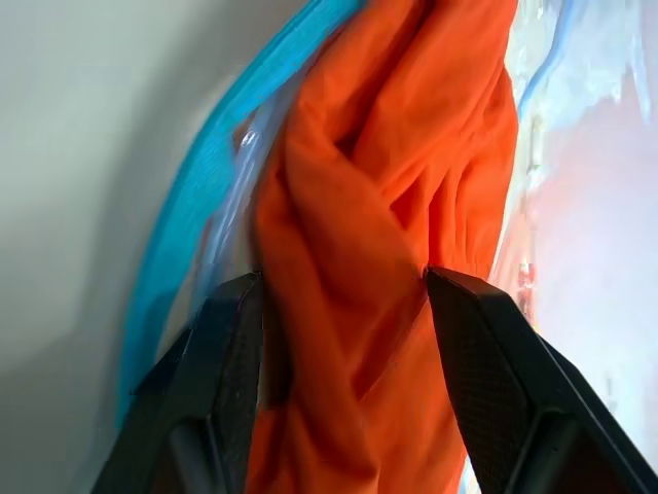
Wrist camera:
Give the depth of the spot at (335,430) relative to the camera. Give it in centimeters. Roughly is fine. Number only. 9
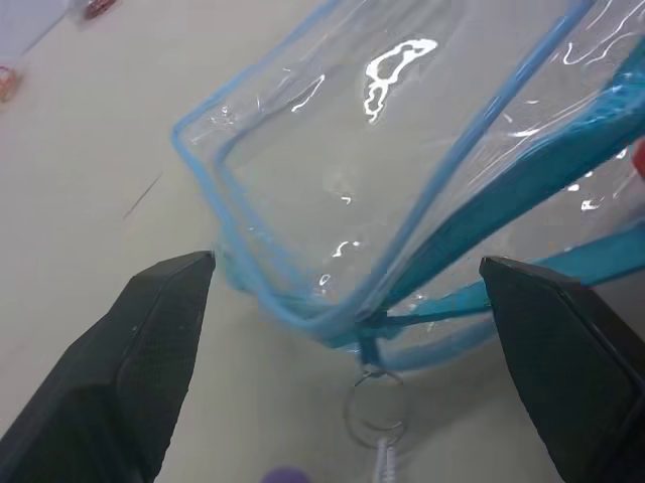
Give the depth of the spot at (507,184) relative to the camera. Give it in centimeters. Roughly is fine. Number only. 8
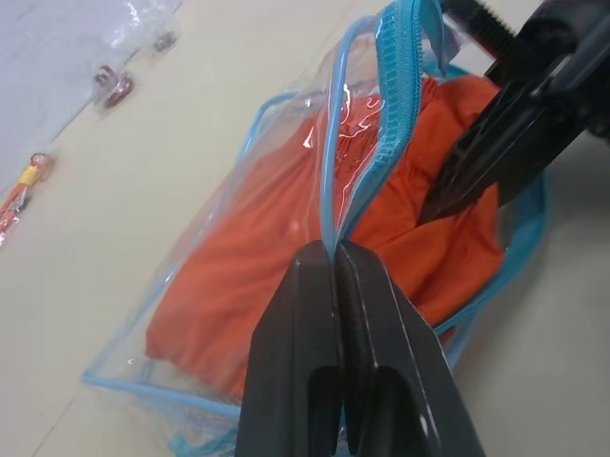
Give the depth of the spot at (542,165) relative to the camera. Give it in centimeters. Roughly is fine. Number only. 14
